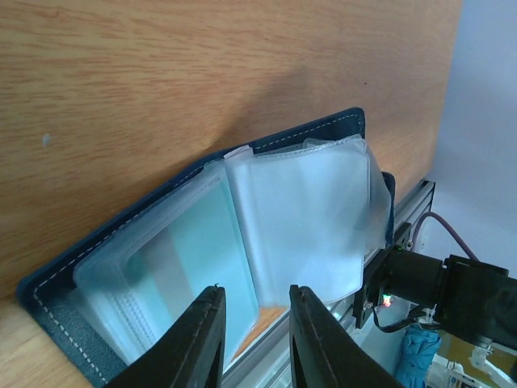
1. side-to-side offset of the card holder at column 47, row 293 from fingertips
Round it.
6 cm left or so.
